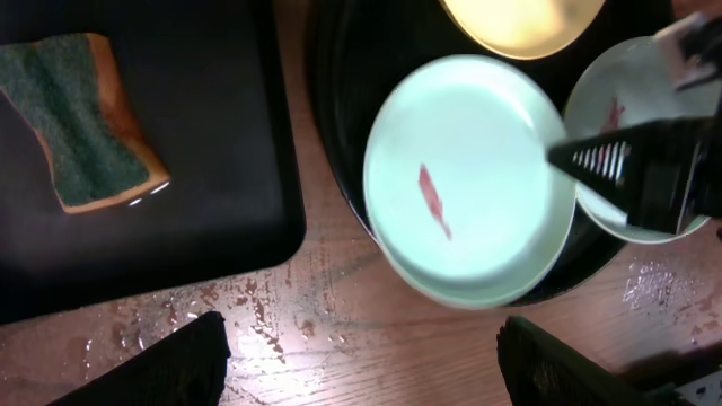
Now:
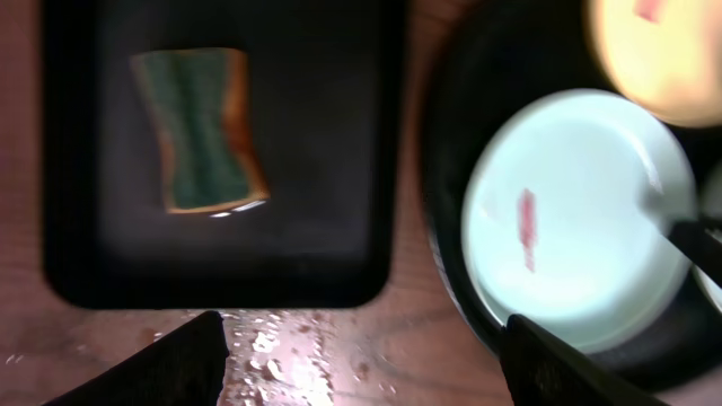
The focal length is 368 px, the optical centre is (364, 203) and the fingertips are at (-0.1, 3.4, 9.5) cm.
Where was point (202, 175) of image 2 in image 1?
[91, 167]
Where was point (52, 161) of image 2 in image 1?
out of view
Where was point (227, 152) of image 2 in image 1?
[112, 139]
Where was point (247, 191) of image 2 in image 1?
[146, 175]
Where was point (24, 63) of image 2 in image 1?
out of view
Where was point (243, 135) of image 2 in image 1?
[125, 120]
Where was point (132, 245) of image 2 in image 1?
[30, 254]
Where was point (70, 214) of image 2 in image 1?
out of view
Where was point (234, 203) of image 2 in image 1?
[134, 190]
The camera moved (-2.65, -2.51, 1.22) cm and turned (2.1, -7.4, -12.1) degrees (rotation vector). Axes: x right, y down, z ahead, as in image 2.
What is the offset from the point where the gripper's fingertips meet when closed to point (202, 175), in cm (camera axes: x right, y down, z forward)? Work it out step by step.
Same point in image 1: (91, 167)
Lens distortion: small
Corrected for the turn = (91, 167) rotated by (-2.1, 7.4, 12.1) degrees = (170, 136)
Disparity in y = 136 - 175 = -39 px
Pixels from centre = 136 - 203 = -67 px
Depth = (focal length * move down - pixels from centre * move ahead) / disparity = (368 * (-2.51) - (-67) * 1.22) / (-39) = (-923.68 - (-81.74)) / (-39) = -841.94 / (-39) = 21.6 cm
Right of the camera = (x - centre x) * depth / focal length = (202 - 364) * 21.6 / 368 = -9.5 cm
Down from the camera = (y - centre y) * depth / focal length = (175 - 203) * 21.6 / 368 = -1.6 cm
Offset = (right, down, depth) - fingertips = (-9.5, -1.6, 21.6) - (-0.1, 3.4, 9.5) = (-9.4, -5.0, 12.1) cm
Between the fingers? no
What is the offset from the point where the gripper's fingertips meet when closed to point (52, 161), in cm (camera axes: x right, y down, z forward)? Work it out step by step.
Same point in image 1: out of view, so can't triangulate
Depth by eye ≈ 19.0 cm
Right of the camera ≈ -16.4 cm
Down from the camera ≈ -2.2 cm
Offset = (right, down, depth) - fingertips = (-16.4, -2.2, 19.0) - (-0.1, 3.4, 9.5) = (-16.3, -5.6, 9.5) cm
Between the fingers? no
